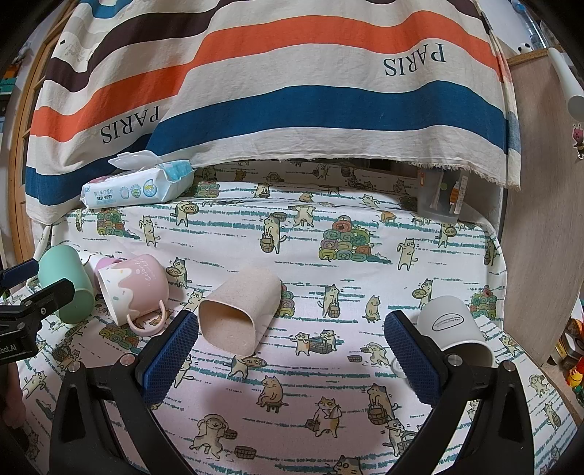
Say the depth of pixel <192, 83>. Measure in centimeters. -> 26.8 centimeters.
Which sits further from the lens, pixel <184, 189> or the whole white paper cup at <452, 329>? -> Pixel <184, 189>.
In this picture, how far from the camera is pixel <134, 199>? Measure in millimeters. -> 279 millimeters.
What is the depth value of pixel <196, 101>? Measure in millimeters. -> 287 millimeters.
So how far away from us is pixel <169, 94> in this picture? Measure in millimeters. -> 308 millimeters.
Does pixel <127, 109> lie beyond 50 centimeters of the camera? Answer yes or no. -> No.
